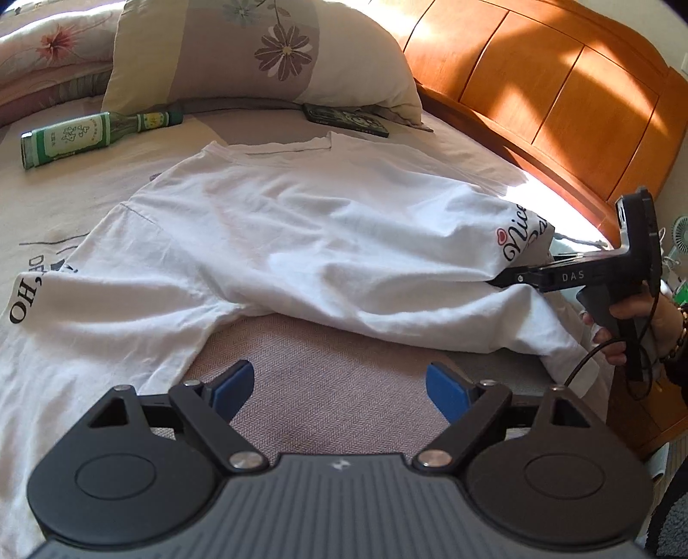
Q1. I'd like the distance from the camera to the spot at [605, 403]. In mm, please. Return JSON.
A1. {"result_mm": 231}

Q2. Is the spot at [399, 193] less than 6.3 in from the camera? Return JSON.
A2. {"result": false}

